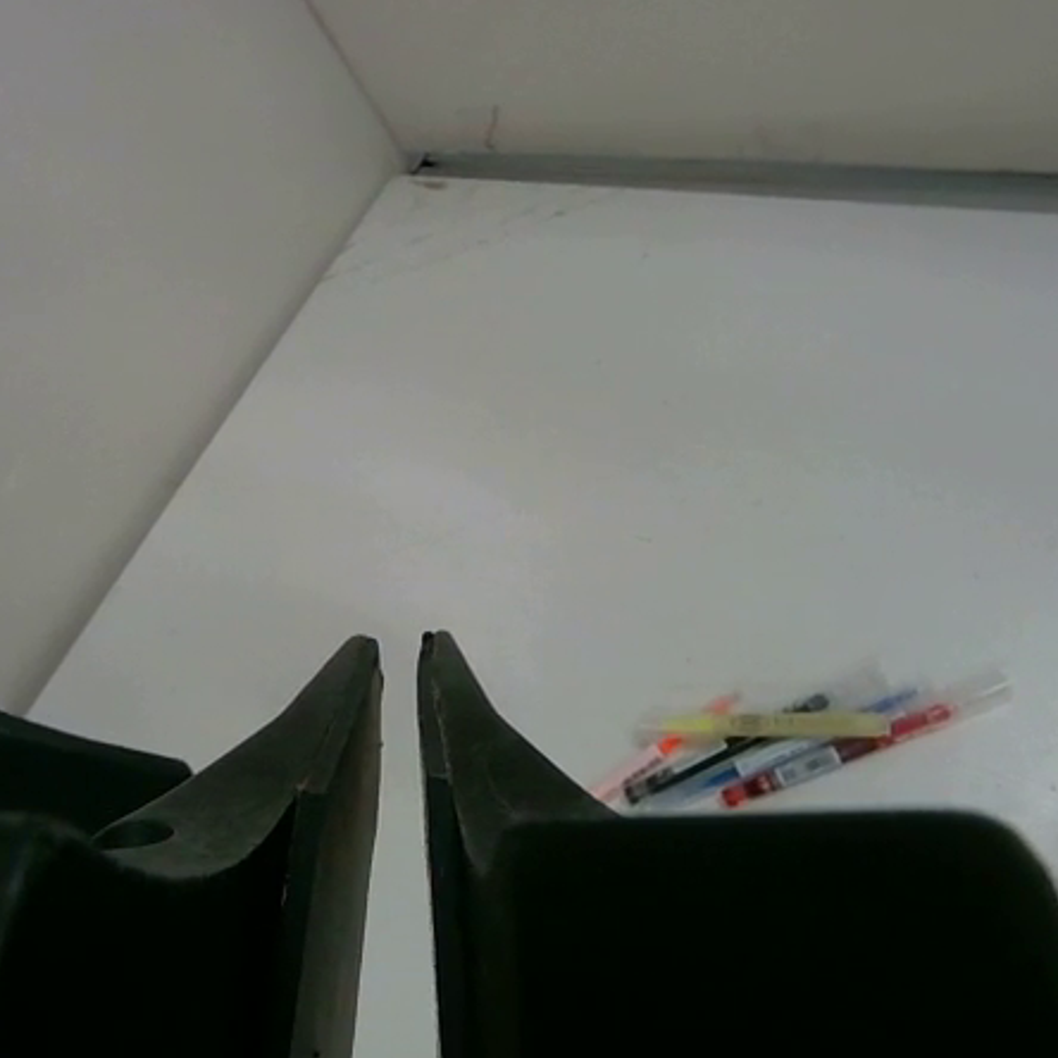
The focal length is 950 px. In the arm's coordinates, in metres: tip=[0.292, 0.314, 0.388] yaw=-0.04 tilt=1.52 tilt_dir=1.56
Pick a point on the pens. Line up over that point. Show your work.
Pens: at (785, 751)
Going straight down, the gripper lands at: (792, 1017)
Offset right in the picture ~ 0.023 m
Offset up in the picture ~ 0.114 m
Picture right, in the arm's axes = (cos(yaw), sin(yaw)) = (cos(-0.04), sin(-0.04)) = (0.999, -0.040)
Picture up, in the arm's axes = (-sin(yaw), cos(yaw)) = (0.040, 0.999)
Move = offset right * picture right + offset up * picture up = 0.023 * (0.999, -0.040) + 0.114 * (0.040, 0.999) = (0.028, 0.113) m
Goal = tip + move = (0.292, 0.314) + (0.028, 0.113) = (0.320, 0.427) m
Distance to move = sqrt(0.028**2 + 0.113**2) = 0.116 m
Already lined up (within 0.02 m)? 0.116 >= 0.02, so no
